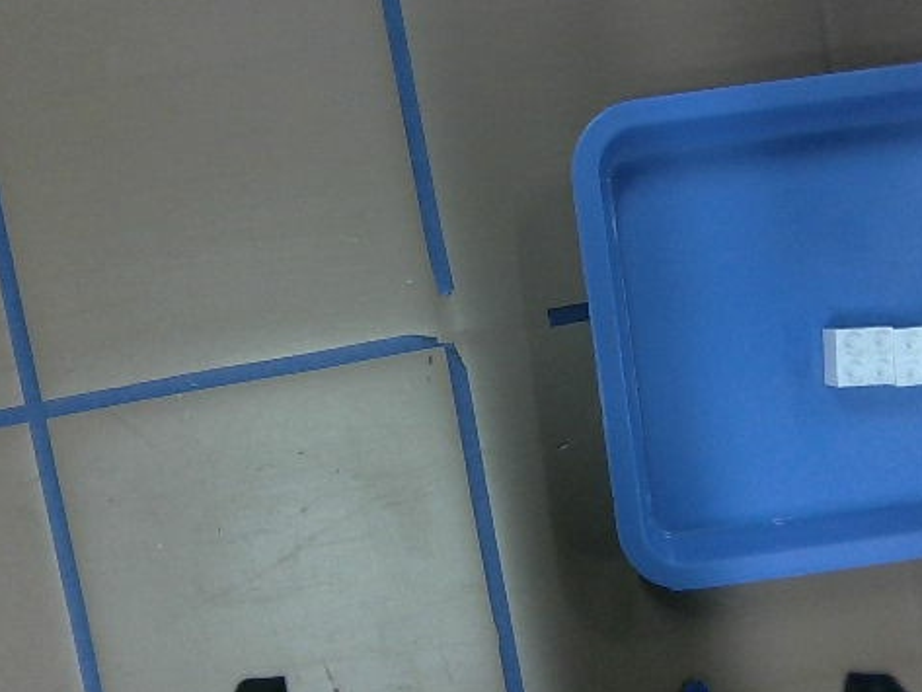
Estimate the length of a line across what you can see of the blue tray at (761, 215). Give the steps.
Real span: about 26.3 cm
Opposite edges: (840, 75), (903, 559)
Apparent span = sqrt((903 - 840)^2 + (559 - 75)^2) = 488 px
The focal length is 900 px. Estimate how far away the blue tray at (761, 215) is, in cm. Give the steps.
Distance = focal length * real span / apparent span = 900 * 26.3 / 488 = 48.5 cm
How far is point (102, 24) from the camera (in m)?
0.50
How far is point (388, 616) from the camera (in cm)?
52.2
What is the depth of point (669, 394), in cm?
51.6
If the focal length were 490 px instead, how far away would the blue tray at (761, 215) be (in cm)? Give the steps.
Distance = focal length * real span / apparent span = 490 * 26.3 / 488 = 26.4 cm
